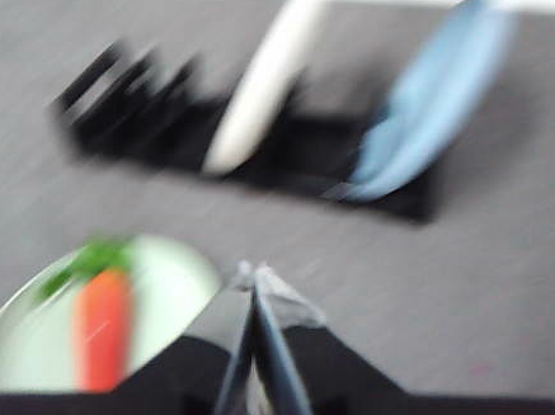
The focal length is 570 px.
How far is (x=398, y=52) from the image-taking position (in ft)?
2.33

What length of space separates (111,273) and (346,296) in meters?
0.20

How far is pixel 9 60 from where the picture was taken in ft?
2.63

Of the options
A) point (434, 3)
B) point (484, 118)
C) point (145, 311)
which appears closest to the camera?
point (145, 311)

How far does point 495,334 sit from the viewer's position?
45.7 centimetres

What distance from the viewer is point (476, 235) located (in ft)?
1.71

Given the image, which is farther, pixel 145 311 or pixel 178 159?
pixel 178 159

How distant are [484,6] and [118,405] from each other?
46.0cm

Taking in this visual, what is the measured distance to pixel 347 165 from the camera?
55.9cm

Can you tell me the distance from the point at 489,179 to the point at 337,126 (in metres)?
0.16

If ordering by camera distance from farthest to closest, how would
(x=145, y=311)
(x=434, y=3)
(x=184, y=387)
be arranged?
(x=434, y=3), (x=145, y=311), (x=184, y=387)

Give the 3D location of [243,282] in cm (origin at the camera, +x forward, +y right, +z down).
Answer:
(12.1, -0.7, 1.6)

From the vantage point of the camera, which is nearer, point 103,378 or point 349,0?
point 103,378

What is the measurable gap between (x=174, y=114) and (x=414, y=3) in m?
0.38

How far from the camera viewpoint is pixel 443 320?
0.47 metres

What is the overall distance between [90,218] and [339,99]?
310 millimetres

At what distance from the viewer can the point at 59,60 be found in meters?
0.79

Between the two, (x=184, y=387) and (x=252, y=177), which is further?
(x=252, y=177)

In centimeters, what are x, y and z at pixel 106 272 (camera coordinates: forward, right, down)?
(49.0, -14.7, 5.5)

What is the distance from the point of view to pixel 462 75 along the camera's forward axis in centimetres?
40.7

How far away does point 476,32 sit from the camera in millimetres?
429

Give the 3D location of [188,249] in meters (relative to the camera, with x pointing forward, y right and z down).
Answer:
(0.542, -0.084, 0.040)

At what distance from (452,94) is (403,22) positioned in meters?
0.38
